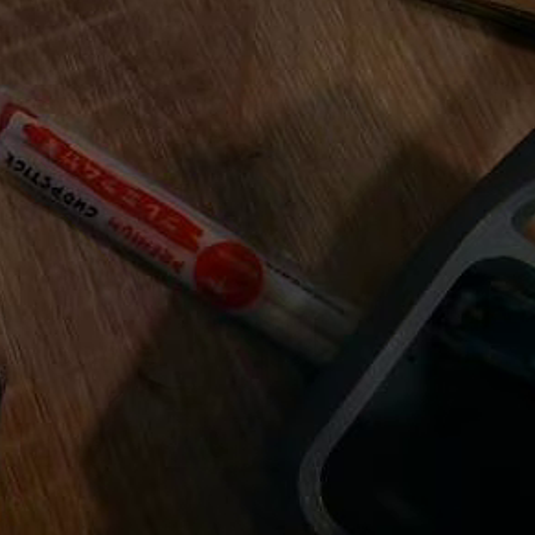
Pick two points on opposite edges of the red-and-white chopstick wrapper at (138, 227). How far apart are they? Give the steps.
Real size ≈ 1.1 cm
Endpoints: (124, 251), (162, 190)
Size in pixels = √((162 − 124)² + (251 − 190)²) = 72 px
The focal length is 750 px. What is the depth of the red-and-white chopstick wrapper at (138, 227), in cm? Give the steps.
Depth = focal length × real size ÷ size in pixels = 750 × 1.1 ÷ 72 = 11.5 cm
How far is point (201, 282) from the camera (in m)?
0.117
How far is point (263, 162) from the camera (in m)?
0.130
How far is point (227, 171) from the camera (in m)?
0.129
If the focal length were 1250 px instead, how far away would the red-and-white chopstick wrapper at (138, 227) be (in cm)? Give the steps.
Depth = focal length × real size ÷ size in pixels = 1250 × 1.1 ÷ 72 = 19.1 cm
